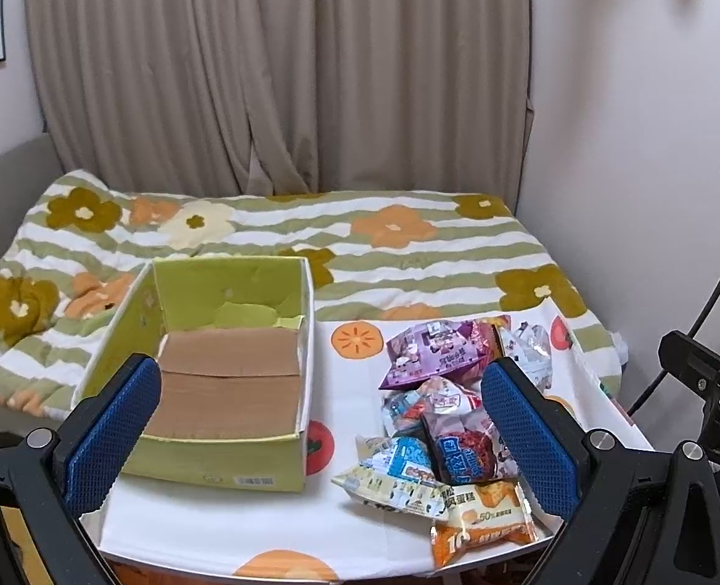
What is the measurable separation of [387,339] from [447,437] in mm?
247

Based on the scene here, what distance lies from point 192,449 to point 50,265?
38.26 inches

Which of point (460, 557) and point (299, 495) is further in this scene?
point (299, 495)

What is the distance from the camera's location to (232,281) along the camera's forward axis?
56.7 cm

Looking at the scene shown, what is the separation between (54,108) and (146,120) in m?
0.459

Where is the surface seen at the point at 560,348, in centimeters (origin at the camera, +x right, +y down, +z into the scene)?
(33.0, 9.9, 56.4)

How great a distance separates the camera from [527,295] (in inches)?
37.88

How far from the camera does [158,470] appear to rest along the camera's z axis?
1.132 ft

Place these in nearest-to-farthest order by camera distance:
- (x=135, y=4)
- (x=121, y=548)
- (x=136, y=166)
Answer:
(x=121, y=548) → (x=135, y=4) → (x=136, y=166)

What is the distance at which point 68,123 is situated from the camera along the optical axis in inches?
45.73

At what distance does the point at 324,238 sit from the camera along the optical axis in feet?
3.951

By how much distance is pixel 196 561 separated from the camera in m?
0.300

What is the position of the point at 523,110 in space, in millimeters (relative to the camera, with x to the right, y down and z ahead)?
(682, -714, 1322)

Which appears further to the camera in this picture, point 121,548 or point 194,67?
point 194,67

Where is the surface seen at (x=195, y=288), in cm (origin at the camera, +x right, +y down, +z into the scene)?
(-25.8, -0.3, 56.0)

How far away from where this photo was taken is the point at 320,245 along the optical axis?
1172 millimetres

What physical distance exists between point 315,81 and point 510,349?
1262 mm

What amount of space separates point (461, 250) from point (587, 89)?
70.0 cm

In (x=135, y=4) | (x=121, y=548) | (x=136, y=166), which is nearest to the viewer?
(x=121, y=548)

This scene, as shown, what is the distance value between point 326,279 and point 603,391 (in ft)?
2.501

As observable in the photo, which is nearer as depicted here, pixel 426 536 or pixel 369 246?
pixel 426 536

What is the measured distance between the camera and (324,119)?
4.597 feet

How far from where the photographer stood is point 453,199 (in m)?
1.446
